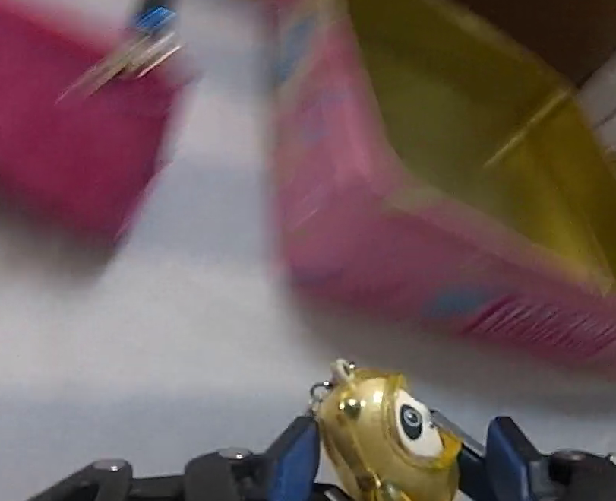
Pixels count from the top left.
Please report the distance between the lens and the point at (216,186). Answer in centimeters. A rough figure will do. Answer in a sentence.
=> Relative to the camera, the point at (216,186) sits at a depth of 26cm.
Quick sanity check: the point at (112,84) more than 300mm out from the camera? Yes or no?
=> No.
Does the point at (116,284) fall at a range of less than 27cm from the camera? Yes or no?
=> Yes.
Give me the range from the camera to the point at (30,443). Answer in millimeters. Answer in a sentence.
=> The point at (30,443) has a depth from the camera of 145mm.
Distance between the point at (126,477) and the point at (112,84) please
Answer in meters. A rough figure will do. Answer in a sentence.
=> The point at (126,477) and the point at (112,84) are 0.12m apart.
